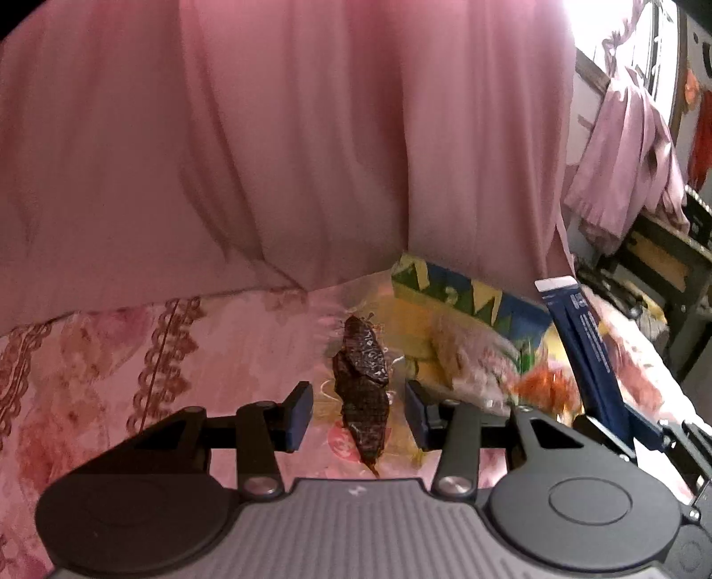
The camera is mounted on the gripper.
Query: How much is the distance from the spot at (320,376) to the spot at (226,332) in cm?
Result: about 10.9 cm
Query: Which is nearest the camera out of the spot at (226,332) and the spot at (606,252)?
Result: the spot at (226,332)
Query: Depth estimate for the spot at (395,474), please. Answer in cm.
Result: about 24.5 cm
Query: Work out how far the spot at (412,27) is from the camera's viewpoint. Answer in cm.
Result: about 30.2 cm
